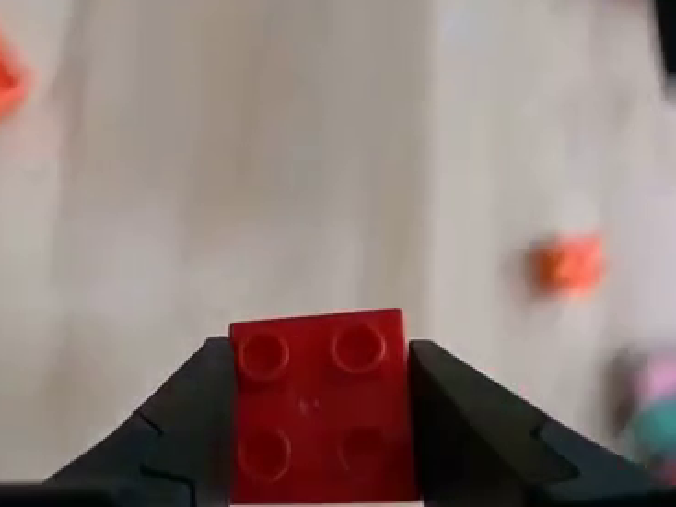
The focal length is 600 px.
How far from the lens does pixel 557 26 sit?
0.42 metres

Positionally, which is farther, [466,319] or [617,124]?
[617,124]

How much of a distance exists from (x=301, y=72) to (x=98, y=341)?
0.542 ft

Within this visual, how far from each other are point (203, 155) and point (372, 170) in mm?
95

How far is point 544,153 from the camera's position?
1.301ft

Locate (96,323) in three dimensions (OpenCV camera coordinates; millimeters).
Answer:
(-98, 28, 232)

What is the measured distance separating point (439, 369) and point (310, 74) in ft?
0.79

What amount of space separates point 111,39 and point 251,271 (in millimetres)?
119

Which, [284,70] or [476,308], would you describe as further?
[476,308]

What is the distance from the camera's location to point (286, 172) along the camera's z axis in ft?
0.95

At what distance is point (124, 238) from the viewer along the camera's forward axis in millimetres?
242

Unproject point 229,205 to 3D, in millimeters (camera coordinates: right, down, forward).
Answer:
(-50, -22, 271)

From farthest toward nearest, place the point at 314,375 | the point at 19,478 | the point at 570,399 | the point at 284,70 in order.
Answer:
the point at 570,399
the point at 284,70
the point at 19,478
the point at 314,375

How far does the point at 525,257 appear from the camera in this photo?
1.232ft

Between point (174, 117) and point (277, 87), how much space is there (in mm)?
57

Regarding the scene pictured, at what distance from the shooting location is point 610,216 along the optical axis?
42.6 cm

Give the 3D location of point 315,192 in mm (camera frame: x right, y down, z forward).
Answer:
(-12, -30, 298)

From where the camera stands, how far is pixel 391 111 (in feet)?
1.09

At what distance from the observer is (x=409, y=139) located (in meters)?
0.34

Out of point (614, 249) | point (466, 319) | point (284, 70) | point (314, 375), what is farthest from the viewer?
point (614, 249)

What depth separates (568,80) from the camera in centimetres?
42.1

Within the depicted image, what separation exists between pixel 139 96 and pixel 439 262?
0.591ft

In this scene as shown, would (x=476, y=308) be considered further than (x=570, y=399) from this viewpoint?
No
